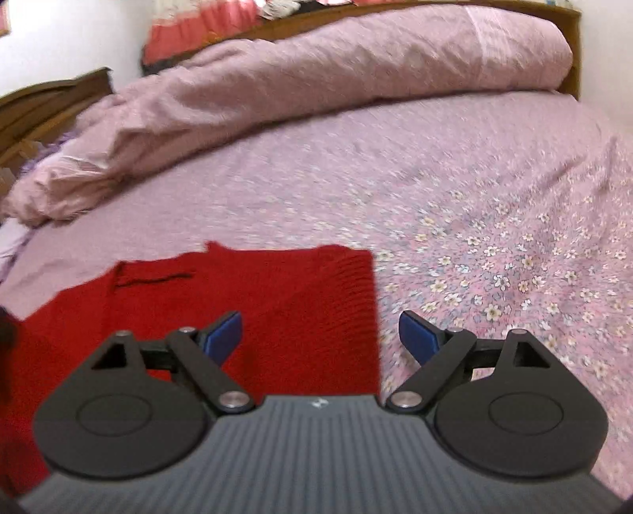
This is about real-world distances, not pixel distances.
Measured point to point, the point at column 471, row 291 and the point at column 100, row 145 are 747 millimeters apart.
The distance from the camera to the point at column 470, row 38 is 419 millimeters.
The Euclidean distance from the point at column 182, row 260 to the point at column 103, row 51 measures 2363 millimeters.
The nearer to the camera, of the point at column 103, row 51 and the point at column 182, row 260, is the point at column 182, row 260.
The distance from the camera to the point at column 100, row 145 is 514 millimeters.
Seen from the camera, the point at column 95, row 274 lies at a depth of 320 millimeters.
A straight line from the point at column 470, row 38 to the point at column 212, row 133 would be 546 millimeters long.
